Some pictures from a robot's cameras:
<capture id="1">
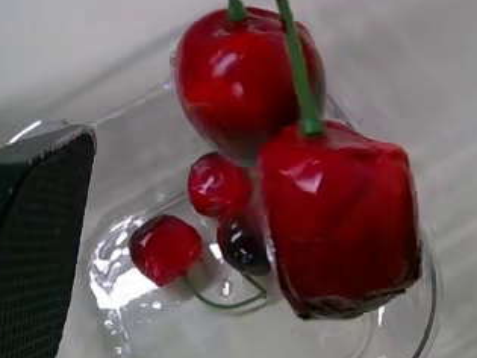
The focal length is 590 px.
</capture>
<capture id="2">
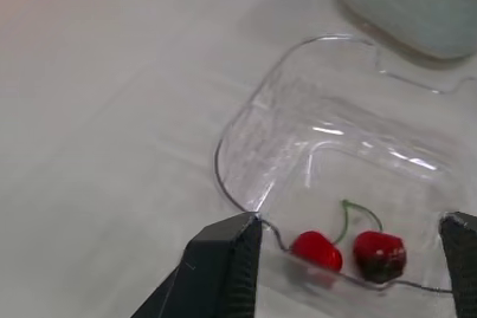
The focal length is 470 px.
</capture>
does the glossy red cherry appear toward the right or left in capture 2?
Right.
